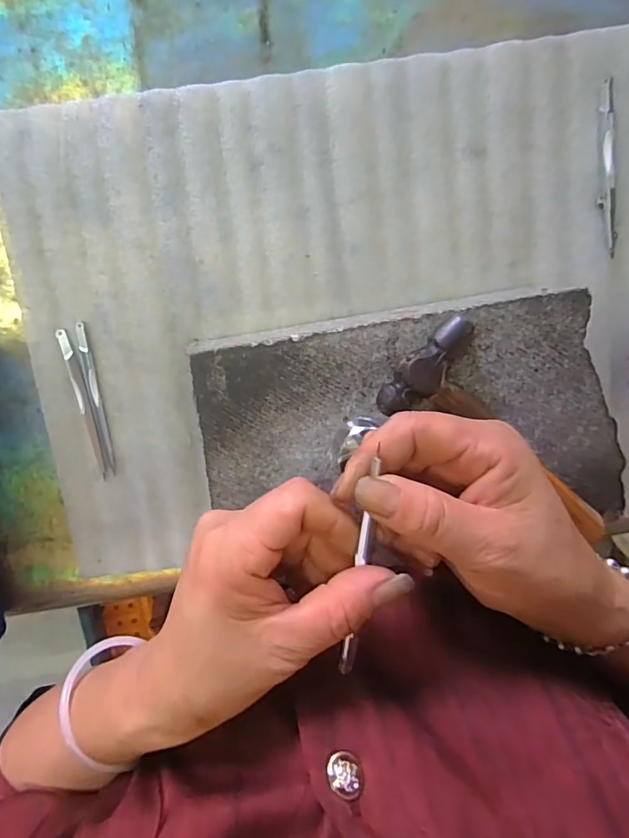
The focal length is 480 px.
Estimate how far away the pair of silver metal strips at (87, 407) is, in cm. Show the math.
Edges: (68, 331), (105, 478)
Real size across the view: about 10.5 cm
Apparent size = sqrt((105 - 68)^2 + (478 - 331)^2) = 152 px
Depth = focal length * real size / apparent size = 480 * 10.5 / 152 = 33.2 cm
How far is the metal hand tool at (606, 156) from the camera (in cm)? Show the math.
Edges: (606, 77), (609, 255)
Real size across the view: about 11.2 cm
Apparent size = sqrt((609 - 606)^2 + (255 - 77)^2) = 178 px
Depth = focal length * real size / apparent size = 480 * 11.2 / 178 = 30.2 cm
